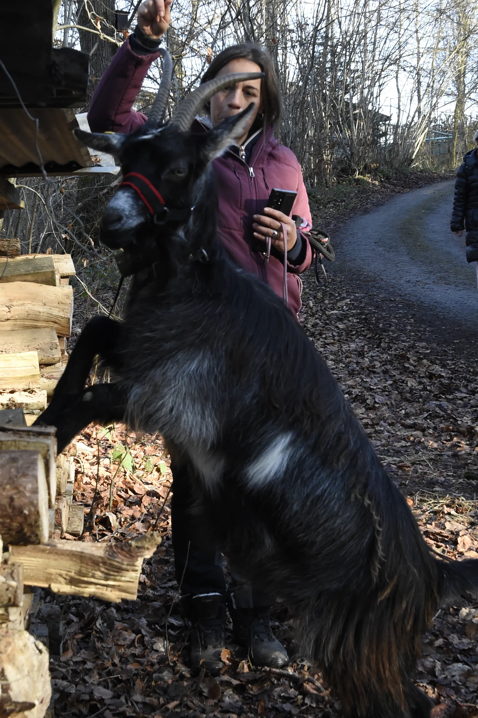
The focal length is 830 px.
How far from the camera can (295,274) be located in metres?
3.77

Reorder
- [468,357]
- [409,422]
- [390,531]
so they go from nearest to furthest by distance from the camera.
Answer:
1. [390,531]
2. [409,422]
3. [468,357]

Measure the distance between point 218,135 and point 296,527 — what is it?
1.48 metres

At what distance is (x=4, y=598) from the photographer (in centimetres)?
257

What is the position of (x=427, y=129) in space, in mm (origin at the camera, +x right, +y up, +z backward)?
(8091, 9882, -35260)

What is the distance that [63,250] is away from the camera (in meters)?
7.59

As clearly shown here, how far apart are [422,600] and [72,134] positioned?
2.63 metres

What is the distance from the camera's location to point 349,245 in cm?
1848

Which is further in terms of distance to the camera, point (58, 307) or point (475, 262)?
point (475, 262)

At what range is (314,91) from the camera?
76.3 feet

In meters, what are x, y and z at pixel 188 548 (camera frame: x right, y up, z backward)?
(-0.22, -0.84, -3.75)

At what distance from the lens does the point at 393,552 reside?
314 cm

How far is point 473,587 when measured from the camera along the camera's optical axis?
3313mm

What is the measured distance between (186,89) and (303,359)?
7045 millimetres

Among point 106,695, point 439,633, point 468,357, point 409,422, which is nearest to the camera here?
point 106,695

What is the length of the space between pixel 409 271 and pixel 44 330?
39.0 ft

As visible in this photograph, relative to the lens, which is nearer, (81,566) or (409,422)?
(81,566)

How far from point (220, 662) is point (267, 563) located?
3.17 feet

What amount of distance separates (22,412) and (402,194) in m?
26.0

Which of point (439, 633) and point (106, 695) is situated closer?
point (106, 695)

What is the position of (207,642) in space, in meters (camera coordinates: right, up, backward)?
(-0.14, -1.28, -3.87)

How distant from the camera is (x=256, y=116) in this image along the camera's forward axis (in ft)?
11.8

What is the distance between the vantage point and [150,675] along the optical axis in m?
3.94
